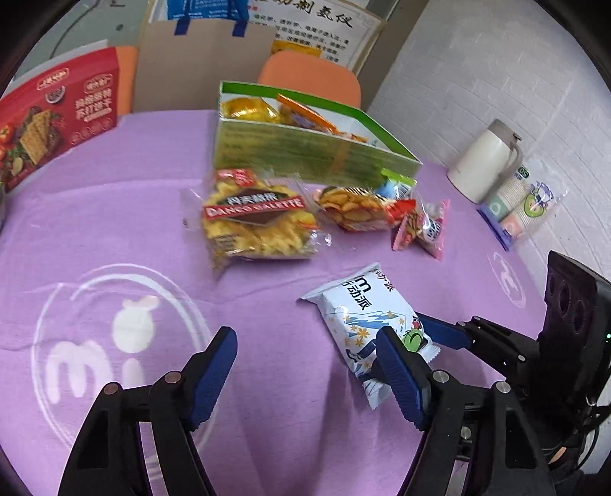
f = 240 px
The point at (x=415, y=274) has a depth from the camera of 0.241 m.
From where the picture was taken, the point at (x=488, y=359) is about 0.130 m away.
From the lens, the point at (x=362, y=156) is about 0.254 m away.
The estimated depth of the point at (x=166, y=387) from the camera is 0.064 m.
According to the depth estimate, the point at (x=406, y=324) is 0.151 m from the camera.
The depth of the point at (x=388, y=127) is 0.872 m.
